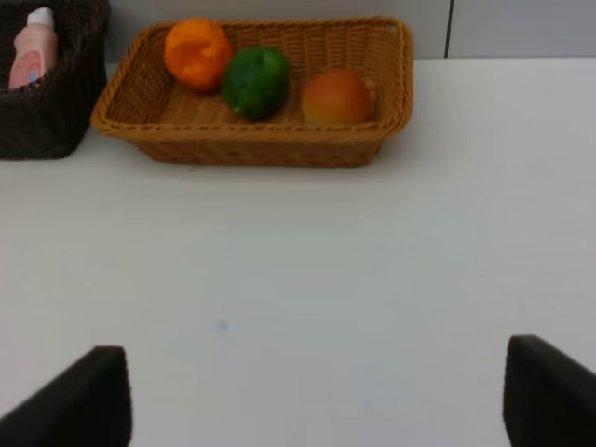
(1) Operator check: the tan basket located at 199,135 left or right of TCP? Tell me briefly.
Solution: Left, I think.
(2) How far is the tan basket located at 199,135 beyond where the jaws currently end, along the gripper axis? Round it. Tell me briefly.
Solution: Roughly 39 cm ahead of the tips.
